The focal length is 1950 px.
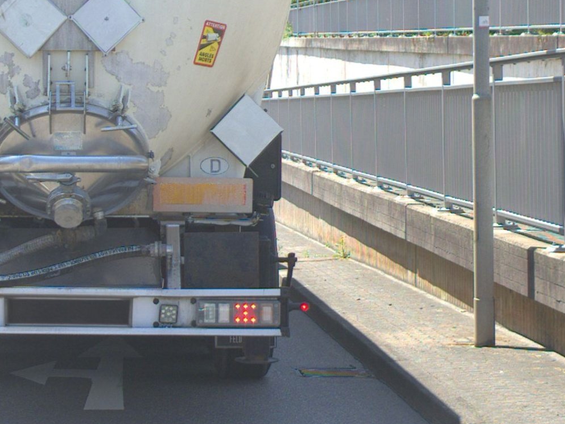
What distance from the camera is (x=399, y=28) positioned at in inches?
1959

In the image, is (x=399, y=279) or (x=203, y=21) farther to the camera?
(x=399, y=279)

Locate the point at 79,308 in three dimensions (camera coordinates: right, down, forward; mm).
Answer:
(-1056, 498, 10133)

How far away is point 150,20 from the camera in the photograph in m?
9.96

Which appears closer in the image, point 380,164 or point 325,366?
point 325,366

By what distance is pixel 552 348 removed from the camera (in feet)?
44.1

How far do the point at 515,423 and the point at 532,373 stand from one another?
201cm

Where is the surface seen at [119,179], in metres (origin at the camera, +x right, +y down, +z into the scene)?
(-0.83, -0.16, 9.86)

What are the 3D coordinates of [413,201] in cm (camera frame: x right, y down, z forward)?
(133, -11, 1988)

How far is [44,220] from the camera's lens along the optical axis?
35.1ft

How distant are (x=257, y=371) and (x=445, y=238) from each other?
7.16 metres

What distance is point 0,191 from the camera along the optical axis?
10.5m

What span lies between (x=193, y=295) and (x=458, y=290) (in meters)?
7.28

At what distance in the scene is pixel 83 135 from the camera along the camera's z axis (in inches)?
395

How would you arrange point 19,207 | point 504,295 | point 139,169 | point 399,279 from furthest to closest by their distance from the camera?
1. point 399,279
2. point 504,295
3. point 19,207
4. point 139,169

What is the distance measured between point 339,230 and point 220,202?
693 inches

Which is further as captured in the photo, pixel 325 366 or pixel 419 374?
pixel 325 366

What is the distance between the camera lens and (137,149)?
10109mm

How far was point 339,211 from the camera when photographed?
92.6 feet

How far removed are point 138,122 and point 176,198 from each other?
745 mm

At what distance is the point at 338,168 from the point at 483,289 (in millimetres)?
13423

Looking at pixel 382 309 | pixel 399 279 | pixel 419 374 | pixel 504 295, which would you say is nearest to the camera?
pixel 419 374

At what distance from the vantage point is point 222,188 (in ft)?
35.4
